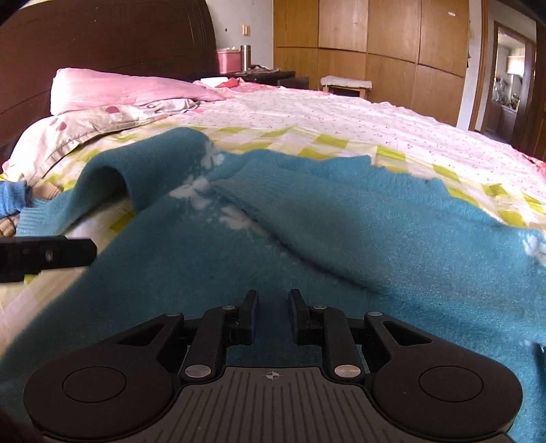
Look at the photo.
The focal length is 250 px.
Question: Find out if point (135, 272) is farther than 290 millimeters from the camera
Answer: No.

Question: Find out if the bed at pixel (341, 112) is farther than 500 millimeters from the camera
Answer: Yes.

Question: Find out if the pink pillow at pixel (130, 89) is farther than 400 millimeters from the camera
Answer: Yes.

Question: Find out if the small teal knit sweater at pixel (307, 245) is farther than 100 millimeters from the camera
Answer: Yes.

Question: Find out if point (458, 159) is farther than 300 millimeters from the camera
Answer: Yes.

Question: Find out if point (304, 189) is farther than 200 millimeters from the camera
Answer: Yes.

